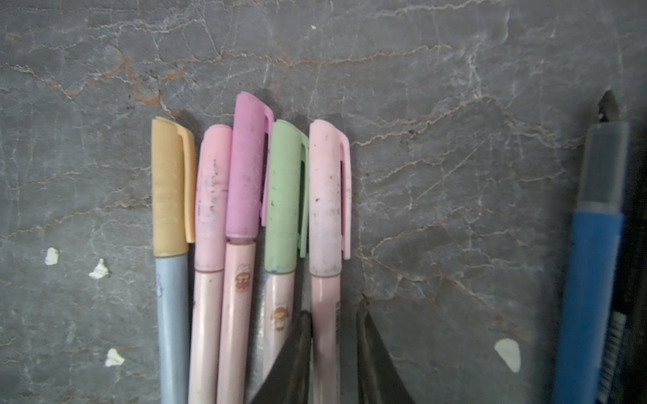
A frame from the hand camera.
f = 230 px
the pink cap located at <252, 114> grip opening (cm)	1.3
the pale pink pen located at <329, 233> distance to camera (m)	0.089
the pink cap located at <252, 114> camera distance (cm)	9.6
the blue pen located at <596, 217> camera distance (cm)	8.0
